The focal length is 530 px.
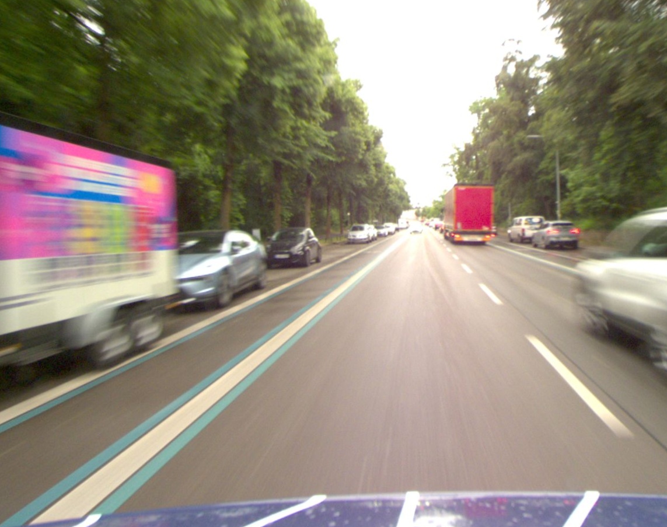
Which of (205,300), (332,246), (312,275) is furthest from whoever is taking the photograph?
(332,246)

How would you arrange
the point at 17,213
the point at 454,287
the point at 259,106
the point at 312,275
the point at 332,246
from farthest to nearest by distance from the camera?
the point at 332,246
the point at 259,106
the point at 312,275
the point at 454,287
the point at 17,213

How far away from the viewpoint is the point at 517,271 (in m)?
16.2

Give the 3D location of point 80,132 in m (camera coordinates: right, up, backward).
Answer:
(-9.20, 4.96, -21.32)

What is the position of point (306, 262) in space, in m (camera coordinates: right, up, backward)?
(-0.83, 0.08, -20.24)

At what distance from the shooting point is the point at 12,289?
5.50m

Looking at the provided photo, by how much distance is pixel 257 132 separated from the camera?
20984mm

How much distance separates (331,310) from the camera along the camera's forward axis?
10583 mm

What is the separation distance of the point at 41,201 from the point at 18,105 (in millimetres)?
12126

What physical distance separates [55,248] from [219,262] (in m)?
5.00

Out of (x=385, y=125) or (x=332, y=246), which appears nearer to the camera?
(x=332, y=246)

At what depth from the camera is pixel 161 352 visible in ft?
25.8

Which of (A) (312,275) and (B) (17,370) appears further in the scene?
(A) (312,275)

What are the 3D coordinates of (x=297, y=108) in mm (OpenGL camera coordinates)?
(-1219, 5946, -20361)

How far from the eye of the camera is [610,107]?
21.4 meters

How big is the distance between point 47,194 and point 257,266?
7517mm

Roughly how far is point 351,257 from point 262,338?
1790 cm

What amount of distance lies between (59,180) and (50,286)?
3.69ft

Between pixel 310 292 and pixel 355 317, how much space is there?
378 centimetres

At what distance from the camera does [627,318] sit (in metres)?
5.16

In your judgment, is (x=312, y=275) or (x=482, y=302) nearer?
(x=482, y=302)

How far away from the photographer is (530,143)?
147 ft

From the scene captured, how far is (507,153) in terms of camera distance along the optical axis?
44625 mm
